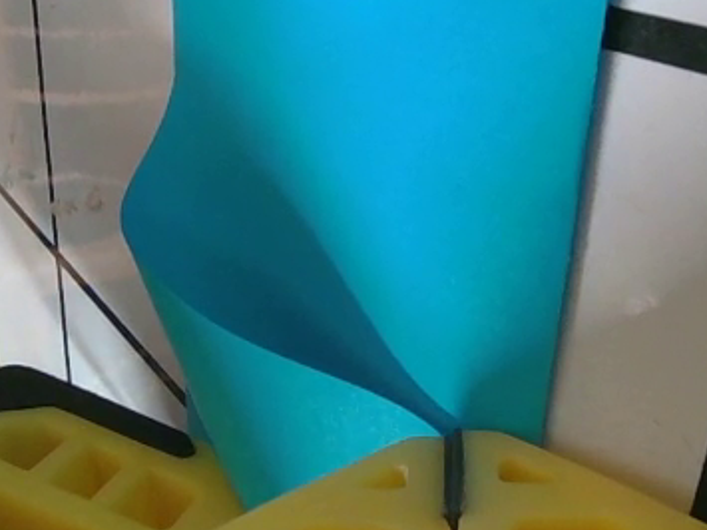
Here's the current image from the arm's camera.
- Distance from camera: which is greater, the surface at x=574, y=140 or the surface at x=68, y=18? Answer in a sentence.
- Between the surface at x=574, y=140 and the surface at x=68, y=18, the greater distance from the camera belongs to the surface at x=68, y=18.
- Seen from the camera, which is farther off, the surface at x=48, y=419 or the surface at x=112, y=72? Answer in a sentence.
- Looking at the surface at x=48, y=419 and the surface at x=112, y=72, the one further back is the surface at x=112, y=72.
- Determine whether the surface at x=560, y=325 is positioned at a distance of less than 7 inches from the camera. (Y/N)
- Y
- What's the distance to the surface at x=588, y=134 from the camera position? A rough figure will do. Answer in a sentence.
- The surface at x=588, y=134 has a depth from the camera of 3 inches.
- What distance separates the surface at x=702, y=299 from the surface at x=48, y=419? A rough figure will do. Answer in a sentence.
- The estimated distance from the surface at x=48, y=419 to the surface at x=702, y=299 is 4 inches.
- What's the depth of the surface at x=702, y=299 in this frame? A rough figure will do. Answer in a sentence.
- The surface at x=702, y=299 lies at roughly 3 inches from the camera.
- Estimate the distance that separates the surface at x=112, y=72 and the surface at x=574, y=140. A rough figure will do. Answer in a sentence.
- The real-world distance between the surface at x=112, y=72 and the surface at x=574, y=140 is approximately 5 inches.
